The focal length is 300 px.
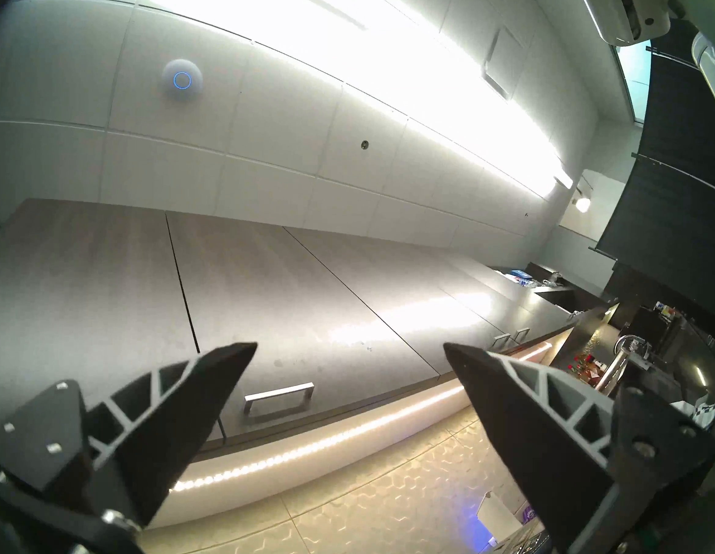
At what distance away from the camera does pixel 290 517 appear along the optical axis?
22.20 inches

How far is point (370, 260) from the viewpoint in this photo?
4.105 feet

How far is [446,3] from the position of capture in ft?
6.138

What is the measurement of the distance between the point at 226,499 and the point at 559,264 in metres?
6.152

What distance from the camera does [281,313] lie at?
2.159 feet

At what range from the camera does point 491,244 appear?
4114 mm

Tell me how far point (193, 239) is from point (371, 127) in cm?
168.2

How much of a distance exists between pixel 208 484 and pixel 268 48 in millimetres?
1870

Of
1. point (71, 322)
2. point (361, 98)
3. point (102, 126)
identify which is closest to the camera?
point (71, 322)

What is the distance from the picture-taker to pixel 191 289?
617mm

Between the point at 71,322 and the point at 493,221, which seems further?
the point at 493,221

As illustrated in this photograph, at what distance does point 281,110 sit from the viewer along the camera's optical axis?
64.43 inches

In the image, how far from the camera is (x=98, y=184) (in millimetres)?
1252

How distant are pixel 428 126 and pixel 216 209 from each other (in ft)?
6.016

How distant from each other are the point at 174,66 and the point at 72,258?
3.966 ft

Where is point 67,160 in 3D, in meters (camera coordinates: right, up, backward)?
(-1.381, 0.555, -1.106)

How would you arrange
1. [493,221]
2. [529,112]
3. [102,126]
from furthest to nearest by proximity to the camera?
[493,221], [529,112], [102,126]

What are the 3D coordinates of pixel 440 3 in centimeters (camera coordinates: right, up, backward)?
(62.8, 202.6, -184.1)

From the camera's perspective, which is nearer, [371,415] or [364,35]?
[371,415]

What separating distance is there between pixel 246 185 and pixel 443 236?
2.293 meters

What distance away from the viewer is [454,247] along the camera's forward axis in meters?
3.573

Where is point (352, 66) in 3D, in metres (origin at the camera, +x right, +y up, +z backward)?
(-0.026, 1.341, -1.746)

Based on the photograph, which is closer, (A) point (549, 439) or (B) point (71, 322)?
(A) point (549, 439)
